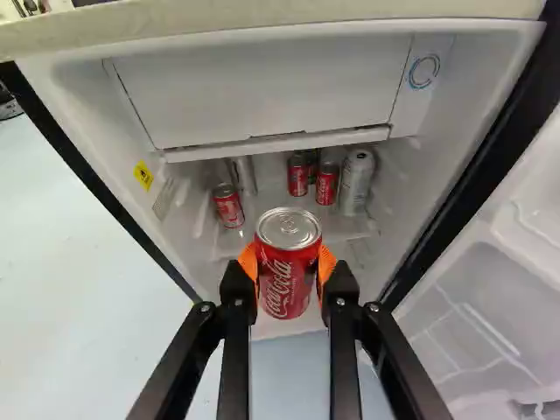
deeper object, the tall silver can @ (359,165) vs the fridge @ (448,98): the tall silver can
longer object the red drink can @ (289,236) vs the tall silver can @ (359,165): the tall silver can
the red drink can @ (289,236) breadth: 3.8 centimetres
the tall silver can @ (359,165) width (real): 6.1 centimetres
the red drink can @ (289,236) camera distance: 12.8 centimetres
